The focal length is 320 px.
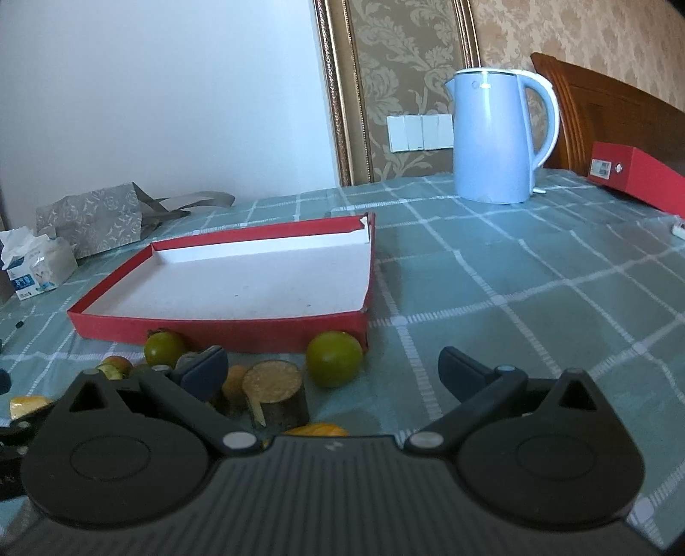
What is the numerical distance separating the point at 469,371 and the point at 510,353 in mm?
121

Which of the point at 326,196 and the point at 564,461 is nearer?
the point at 564,461

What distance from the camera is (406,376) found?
0.19 meters

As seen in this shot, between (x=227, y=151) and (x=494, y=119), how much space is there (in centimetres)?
64.7

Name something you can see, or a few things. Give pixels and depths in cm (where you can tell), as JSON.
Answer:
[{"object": "dark cut stub", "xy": [276, 397], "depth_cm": 15.1}, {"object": "green round fruit", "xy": [334, 359], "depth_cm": 18.1}, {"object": "blue kettle", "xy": [498, 132], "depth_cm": 44.0}, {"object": "red box", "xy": [633, 175]}]

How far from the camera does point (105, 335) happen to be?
10.26 inches

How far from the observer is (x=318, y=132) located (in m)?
0.78

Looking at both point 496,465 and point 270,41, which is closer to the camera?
point 496,465

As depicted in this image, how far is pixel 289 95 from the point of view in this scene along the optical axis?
0.73 m

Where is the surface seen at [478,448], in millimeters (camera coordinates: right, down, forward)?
(28, 34, 50)

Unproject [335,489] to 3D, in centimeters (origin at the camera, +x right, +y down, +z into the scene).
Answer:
(0.0, 3.6, 4.4)

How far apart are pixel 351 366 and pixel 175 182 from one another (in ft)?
2.67

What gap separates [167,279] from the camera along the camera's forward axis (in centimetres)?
37.2

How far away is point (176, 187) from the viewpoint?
79.8cm

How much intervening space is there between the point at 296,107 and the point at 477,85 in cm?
47.9

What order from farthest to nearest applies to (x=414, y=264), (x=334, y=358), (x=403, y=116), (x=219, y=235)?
1. (x=403, y=116)
2. (x=219, y=235)
3. (x=414, y=264)
4. (x=334, y=358)

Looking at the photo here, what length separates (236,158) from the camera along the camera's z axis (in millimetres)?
787

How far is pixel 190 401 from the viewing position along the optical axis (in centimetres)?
6.9
